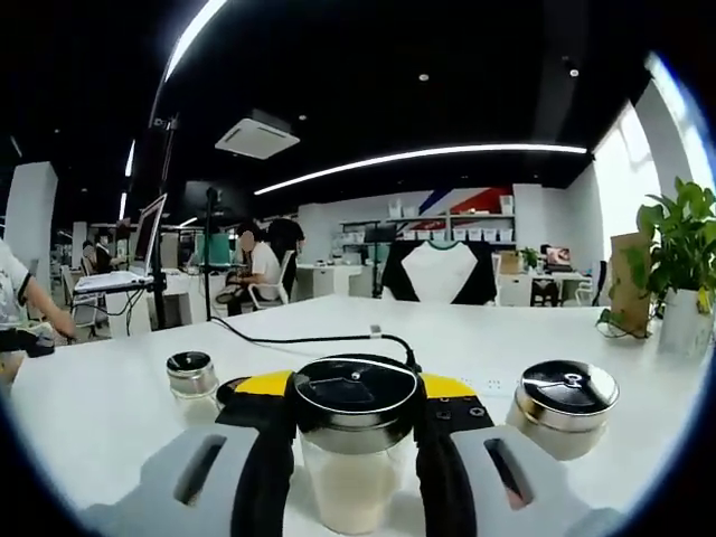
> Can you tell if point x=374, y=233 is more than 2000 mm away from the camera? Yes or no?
Yes
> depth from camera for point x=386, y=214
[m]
5.118 m
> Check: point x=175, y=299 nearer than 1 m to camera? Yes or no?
No
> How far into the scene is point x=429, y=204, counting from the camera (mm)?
4775 mm
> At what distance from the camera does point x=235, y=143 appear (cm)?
259.1 cm
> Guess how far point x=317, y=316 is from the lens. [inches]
26.8 in
